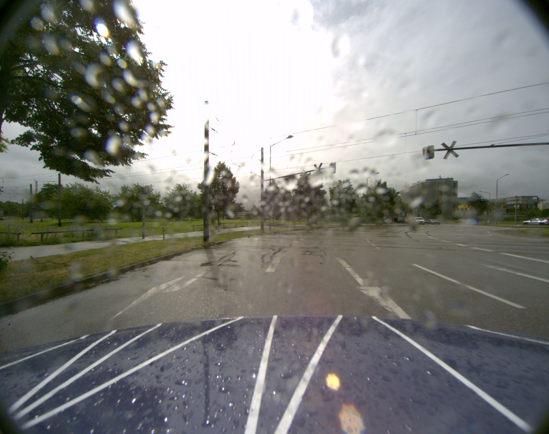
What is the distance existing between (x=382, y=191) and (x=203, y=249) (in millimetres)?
42718

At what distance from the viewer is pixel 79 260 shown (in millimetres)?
7336

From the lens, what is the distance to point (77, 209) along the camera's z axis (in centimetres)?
3979

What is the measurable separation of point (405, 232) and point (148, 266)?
62439 mm

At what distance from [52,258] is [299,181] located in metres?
28.3

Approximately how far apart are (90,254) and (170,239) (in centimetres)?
536

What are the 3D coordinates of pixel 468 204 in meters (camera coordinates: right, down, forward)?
(66.86, -5.12, 66.81)

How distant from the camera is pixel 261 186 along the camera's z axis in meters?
19.5

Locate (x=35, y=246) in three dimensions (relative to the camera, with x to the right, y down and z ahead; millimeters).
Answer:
(-12959, 1490, 10400)

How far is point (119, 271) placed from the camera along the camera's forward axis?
222 inches

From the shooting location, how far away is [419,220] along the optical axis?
169 ft

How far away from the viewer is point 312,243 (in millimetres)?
12017

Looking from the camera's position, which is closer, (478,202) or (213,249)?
(213,249)

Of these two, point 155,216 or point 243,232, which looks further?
point 155,216

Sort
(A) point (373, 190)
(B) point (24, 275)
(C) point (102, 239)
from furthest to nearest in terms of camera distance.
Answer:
(A) point (373, 190) > (C) point (102, 239) > (B) point (24, 275)

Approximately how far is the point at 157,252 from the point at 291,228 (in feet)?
66.0

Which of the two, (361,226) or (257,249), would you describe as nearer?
(257,249)

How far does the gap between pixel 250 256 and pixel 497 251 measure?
11.2 meters

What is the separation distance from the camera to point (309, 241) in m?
13.3

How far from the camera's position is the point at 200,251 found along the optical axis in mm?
9635

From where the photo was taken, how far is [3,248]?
32.7 feet

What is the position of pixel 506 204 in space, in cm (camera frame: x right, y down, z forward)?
(3851, -241, 3209)

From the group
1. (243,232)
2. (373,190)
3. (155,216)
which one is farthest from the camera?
(155,216)
